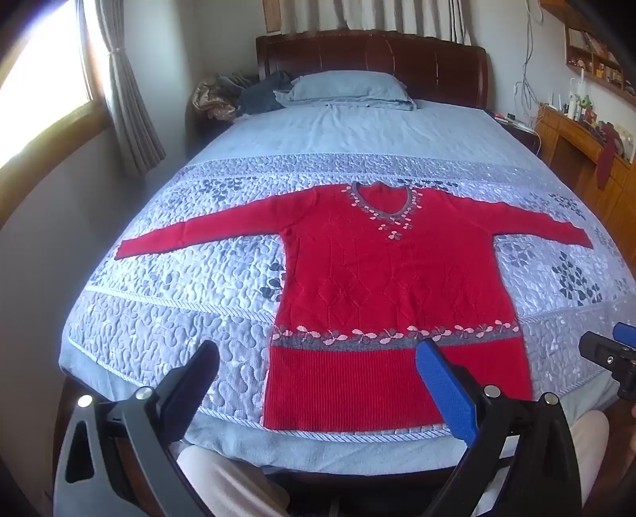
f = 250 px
**From the camera's point of view, how much farther is the spot at 349,208 than the spot at 364,364? Use a full sentence.**
The range offset of the spot at 349,208 beyond the spot at 364,364 is 25.7 cm.

**If I'm looking through this camera, how far away is the spot at 423,103? Use a full sentence.**
In camera coordinates, the spot at 423,103 has a depth of 125.3 cm.

**Compared with the spot at 365,358, is the spot at 191,114 closer to the camera? Write 1 for yes and 0 for no.**
0

**What depth would a depth sensor at the camera report for the spot at 508,290? Use a full sentence.**
The spot at 508,290 lies at roughly 35.3 cm from the camera.

